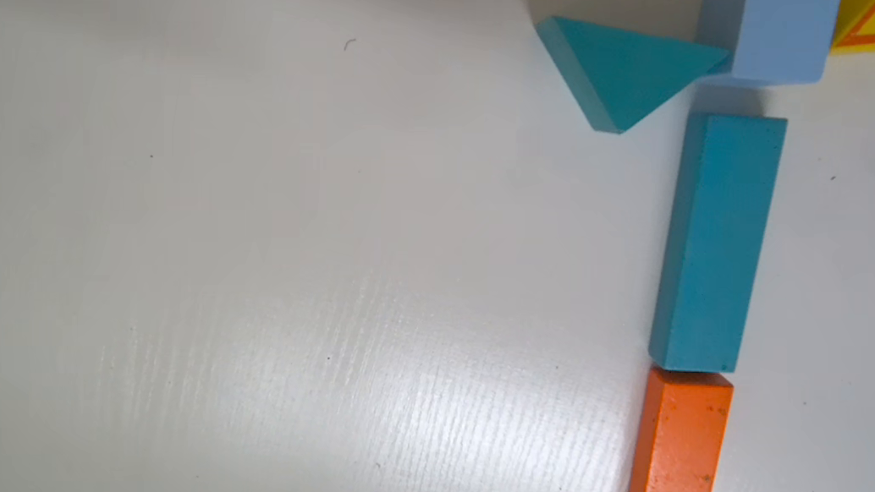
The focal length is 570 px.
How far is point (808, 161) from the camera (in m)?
0.215
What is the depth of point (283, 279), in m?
0.220
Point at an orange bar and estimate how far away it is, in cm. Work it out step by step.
Location: (685, 399)
Edge pixels: (632, 470), (711, 485)
Size in pixels = sqrt((711 - 632)**2 + (485 - 470)**2) = 80 px
Physical size ~ 3.2 cm
Depth = focal length * physical size / size in pixels = 570 * 3.2 / 80 = 22.8 cm
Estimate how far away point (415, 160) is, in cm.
21.0
